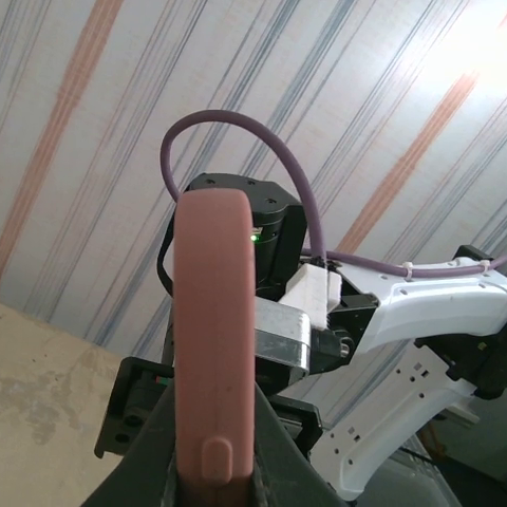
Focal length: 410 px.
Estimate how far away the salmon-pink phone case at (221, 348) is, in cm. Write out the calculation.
True size ≈ 1.1 cm
Edges: (174, 348), (254, 348)
Size in pixels = 254 - 174 = 80 px
Distance = focal length * true size / size in pixels = 410 * 1.1 / 80 = 5.6 cm
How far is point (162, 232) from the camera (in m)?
0.711
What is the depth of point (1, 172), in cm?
66.2
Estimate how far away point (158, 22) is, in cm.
59.5
